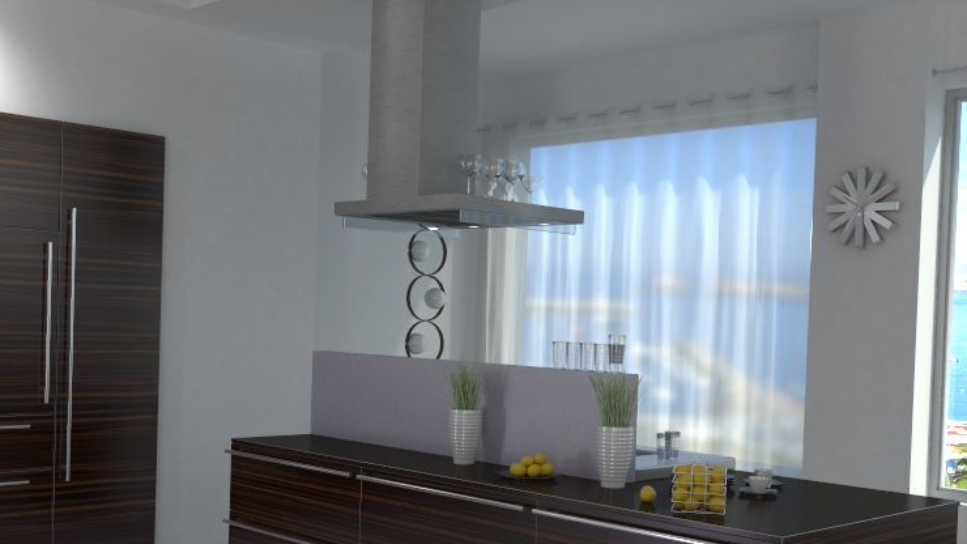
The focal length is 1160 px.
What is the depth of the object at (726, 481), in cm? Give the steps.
Edge pixels: (671, 480), (735, 480)
Physical size: about 26.3 cm
Size in the image = 735 - 671 = 64 px
Depth = focal length * physical size / size in the image = 1160 * 26.3 / 64 = 476.7 cm
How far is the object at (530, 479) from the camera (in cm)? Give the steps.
Edge pixels: (498, 477), (556, 479)
Physical size: about 24.2 cm
Size in the image = sqrt((556 - 498)^2 + (479 - 477)^2) = 58 px
Depth = focal length * physical size / size in the image = 1160 * 24.2 / 58 = 484.0 cm
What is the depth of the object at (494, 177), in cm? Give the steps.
Edge pixels: (495, 158), (488, 197)
Physical size: about 20.2 cm
Size in the image = sqrt((495 - 488)^2 + (197 - 158)^2) = 40 px
Depth = focal length * physical size / size in the image = 1160 * 20.2 / 40 = 585.8 cm
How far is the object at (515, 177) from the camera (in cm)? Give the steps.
Edge pixels: (516, 160), (509, 200)
Physical size: about 20.6 cm
Size in the image = sqrt((516 - 509)^2 + (200 - 160)^2) = 41 px
Depth = focal length * physical size / size in the image = 1160 * 20.6 / 41 = 582.8 cm
